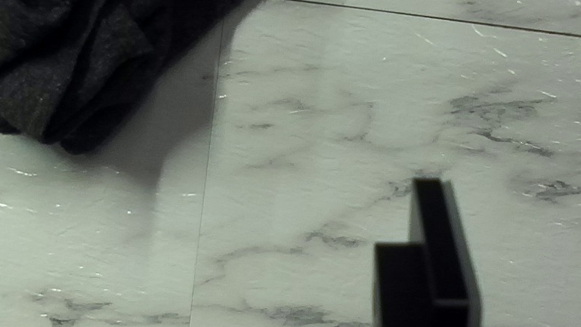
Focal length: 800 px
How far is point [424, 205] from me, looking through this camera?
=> 5.1in
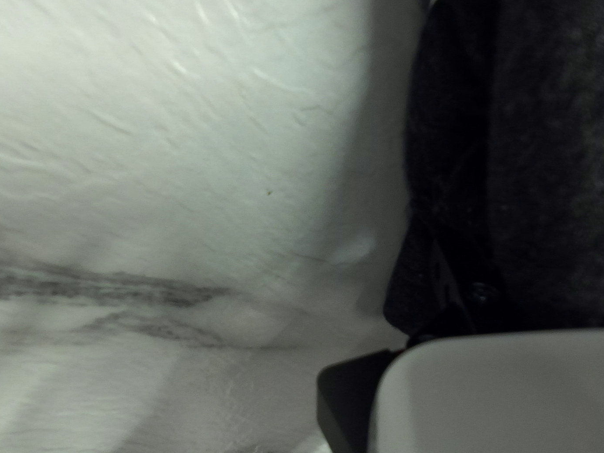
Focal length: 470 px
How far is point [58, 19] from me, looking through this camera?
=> 3.4in
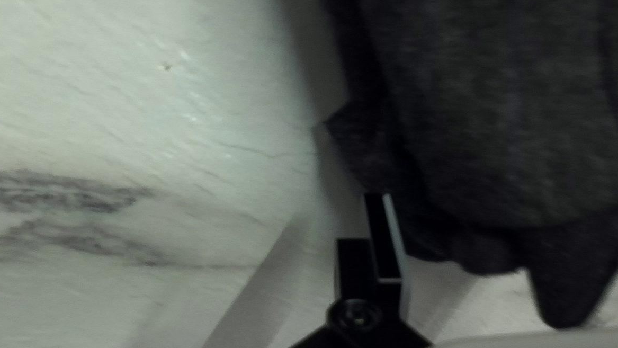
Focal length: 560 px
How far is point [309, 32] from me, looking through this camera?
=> 6.5in
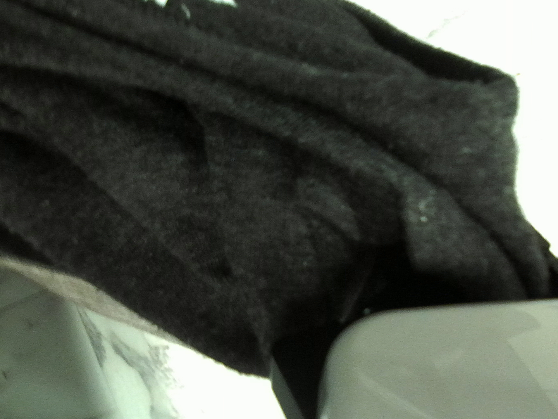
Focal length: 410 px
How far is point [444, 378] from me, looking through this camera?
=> 2.7in
